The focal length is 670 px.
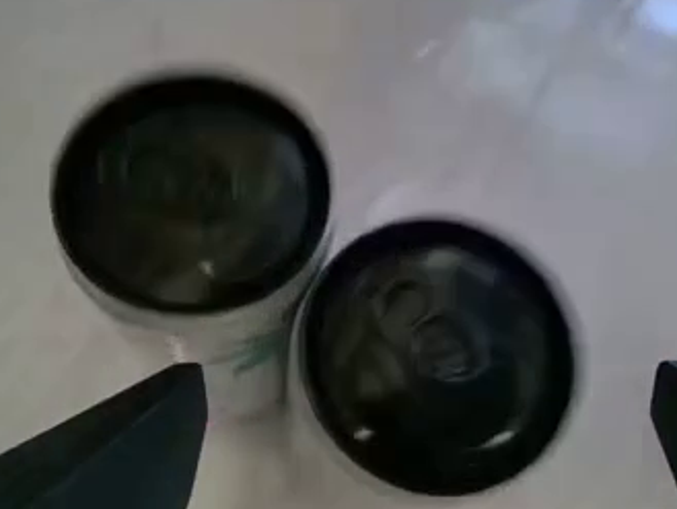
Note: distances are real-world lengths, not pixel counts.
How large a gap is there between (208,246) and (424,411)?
0.169 feet

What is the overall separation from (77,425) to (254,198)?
0.062 metres

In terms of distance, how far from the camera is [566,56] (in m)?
0.353

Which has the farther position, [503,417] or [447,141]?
[447,141]

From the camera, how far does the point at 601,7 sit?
1.208ft

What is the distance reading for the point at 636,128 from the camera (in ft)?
1.112

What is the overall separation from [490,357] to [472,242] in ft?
0.079

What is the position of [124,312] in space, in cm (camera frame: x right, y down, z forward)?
(-4.0, 1.1, 12.8)

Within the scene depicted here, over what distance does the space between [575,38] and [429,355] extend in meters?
0.292

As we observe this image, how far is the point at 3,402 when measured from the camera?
10.39 inches

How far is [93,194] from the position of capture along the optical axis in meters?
0.132

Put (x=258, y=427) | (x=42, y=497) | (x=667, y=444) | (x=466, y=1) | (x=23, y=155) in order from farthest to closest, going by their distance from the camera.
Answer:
(x=466, y=1) → (x=23, y=155) → (x=258, y=427) → (x=667, y=444) → (x=42, y=497)

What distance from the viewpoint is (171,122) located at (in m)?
0.138

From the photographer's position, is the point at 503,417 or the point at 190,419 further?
the point at 503,417

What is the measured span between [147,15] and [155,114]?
22.6 centimetres

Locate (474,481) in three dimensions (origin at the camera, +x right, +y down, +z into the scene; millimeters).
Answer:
(24, 40, 116)

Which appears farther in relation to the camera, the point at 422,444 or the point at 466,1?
the point at 466,1

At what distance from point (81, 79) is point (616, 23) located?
0.926 ft

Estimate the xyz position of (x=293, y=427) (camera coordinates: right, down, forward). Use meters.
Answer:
(-0.018, 0.070, 0.269)

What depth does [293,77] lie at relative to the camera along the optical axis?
332 millimetres

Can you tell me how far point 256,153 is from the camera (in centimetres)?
13.7

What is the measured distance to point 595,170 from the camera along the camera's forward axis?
328mm

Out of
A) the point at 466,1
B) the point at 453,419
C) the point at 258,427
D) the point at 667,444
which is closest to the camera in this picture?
the point at 667,444
